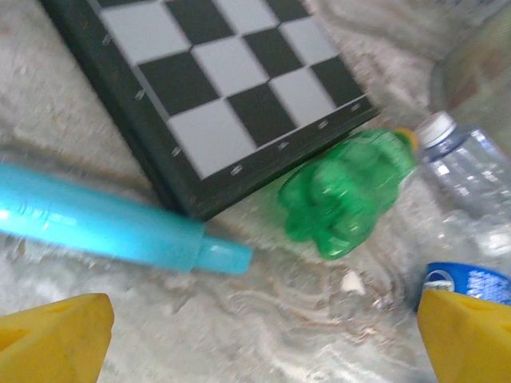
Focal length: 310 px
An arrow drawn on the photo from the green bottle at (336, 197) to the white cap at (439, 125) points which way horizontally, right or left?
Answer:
right
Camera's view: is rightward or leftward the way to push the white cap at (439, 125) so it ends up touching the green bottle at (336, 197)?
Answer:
leftward
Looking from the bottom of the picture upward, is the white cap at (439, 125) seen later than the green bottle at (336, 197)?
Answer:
yes
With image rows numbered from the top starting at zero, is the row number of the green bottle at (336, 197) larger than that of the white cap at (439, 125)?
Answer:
yes
